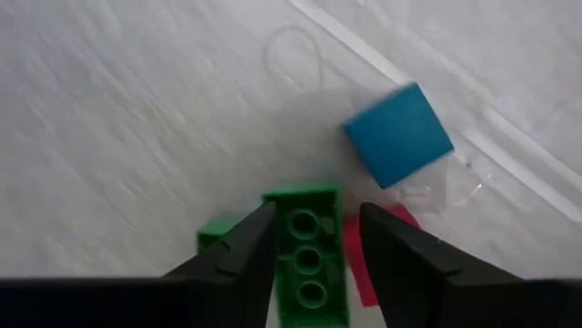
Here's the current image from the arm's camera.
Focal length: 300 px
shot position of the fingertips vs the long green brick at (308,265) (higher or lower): higher
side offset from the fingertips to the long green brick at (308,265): left: 0.3 cm
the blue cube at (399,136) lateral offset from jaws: right: 2.9 cm
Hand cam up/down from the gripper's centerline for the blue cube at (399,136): up
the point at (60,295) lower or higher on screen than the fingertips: lower
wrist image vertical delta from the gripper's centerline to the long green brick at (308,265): down: 3.0 cm
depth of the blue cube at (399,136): 10.8 cm
